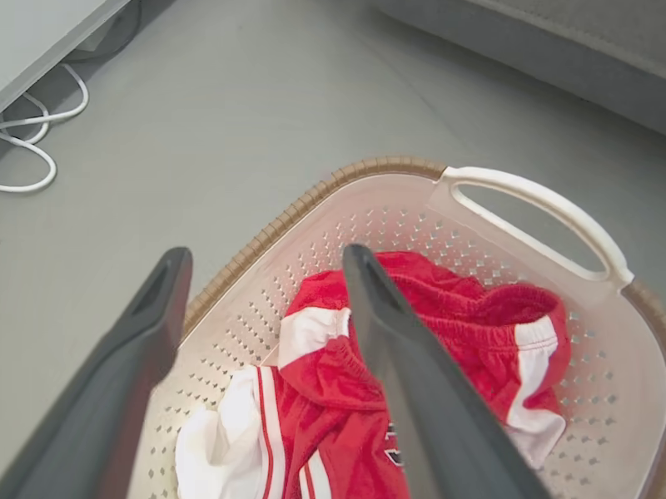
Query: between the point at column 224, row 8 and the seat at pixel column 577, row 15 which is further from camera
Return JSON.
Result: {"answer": "point at column 224, row 8"}
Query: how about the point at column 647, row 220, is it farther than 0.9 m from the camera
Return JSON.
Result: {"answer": false}
